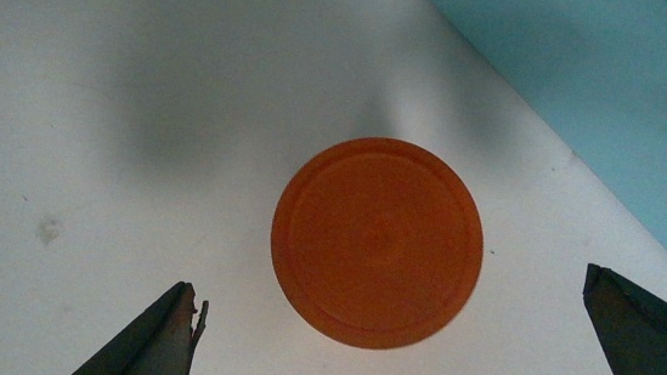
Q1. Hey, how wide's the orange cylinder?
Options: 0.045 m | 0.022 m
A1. 0.045 m

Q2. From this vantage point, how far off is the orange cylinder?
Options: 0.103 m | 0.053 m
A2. 0.103 m

